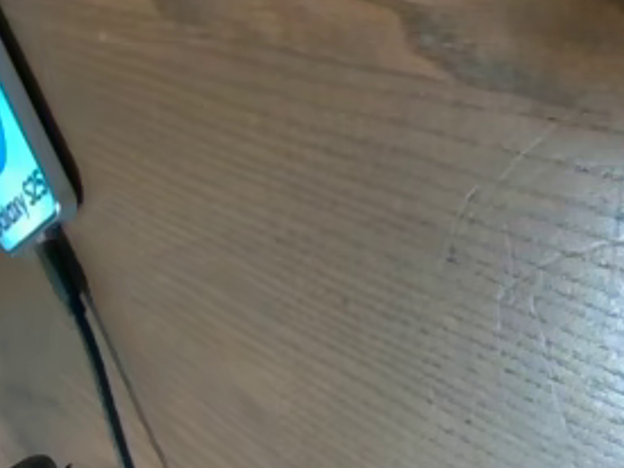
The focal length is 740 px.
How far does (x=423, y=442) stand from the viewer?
0.176 meters

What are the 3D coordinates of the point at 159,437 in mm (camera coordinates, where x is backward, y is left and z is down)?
(-280, 55, 75)

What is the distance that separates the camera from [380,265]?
0.165 metres

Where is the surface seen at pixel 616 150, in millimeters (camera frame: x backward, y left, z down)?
(-116, -51, -14)

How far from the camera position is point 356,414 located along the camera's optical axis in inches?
7.50

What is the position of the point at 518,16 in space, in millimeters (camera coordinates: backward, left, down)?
(-121, -35, -37)

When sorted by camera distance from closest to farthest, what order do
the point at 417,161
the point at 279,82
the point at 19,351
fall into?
the point at 417,161 → the point at 279,82 → the point at 19,351

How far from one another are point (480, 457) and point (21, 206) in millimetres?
184

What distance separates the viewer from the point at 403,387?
17.4 cm

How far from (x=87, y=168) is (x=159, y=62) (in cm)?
6.1

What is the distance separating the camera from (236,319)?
0.707 feet

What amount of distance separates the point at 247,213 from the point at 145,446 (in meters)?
0.137

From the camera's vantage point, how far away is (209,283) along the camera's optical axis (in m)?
0.219

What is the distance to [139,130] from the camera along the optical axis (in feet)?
0.713

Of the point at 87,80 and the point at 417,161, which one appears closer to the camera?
the point at 417,161

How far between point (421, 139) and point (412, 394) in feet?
0.208

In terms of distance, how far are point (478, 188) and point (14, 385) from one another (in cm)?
29.9

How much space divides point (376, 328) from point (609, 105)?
0.081 metres

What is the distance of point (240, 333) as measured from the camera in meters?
0.216

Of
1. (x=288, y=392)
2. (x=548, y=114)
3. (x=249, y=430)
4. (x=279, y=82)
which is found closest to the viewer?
(x=548, y=114)

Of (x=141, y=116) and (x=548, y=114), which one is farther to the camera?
(x=141, y=116)

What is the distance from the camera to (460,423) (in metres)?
0.165

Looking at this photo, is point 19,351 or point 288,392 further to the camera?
point 19,351
